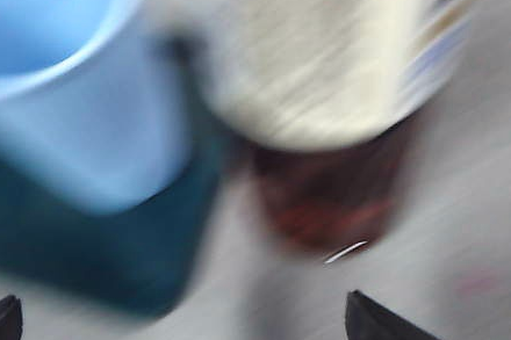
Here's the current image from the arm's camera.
Q1. Switching sharp focus from the bottle near (x=332, y=12) to the cup, should the focus distance move nearer or farther?
[A] farther [B] nearer
A1. [A] farther

Q2. Seen from the wrist camera, if the cup were carried over to a box held by the gripper, which way would the cup move, right or left?
[A] left [B] right
A2. [B] right

Q3. If a bug swapped left and right in a detector, which object would it wrongly call the right one, the bottle near (x=332, y=12) or the cup?
[A] the bottle [B] the cup
A3. [B] the cup

